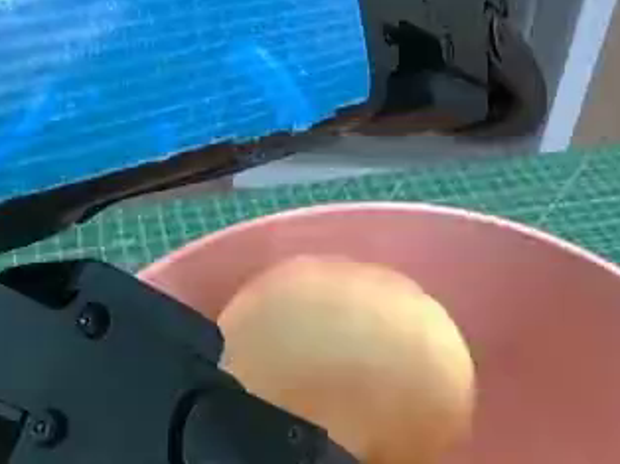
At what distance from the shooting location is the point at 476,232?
0.870 ft

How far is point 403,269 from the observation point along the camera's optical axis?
273 mm

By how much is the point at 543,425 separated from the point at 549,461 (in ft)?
0.041

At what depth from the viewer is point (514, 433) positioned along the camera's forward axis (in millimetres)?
265

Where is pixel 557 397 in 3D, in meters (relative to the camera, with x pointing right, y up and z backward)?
(0.086, -0.057, -0.258)

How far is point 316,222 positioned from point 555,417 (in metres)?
0.106

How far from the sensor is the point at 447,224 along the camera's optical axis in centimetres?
26.7

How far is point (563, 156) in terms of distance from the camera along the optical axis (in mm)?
478

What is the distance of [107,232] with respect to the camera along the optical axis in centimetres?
40.0

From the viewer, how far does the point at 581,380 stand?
252 mm

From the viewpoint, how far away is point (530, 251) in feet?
0.855

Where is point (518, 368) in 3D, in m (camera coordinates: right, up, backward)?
(0.074, -0.048, -0.268)

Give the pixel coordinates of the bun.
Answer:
[352,356]

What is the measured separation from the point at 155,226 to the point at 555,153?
0.247m
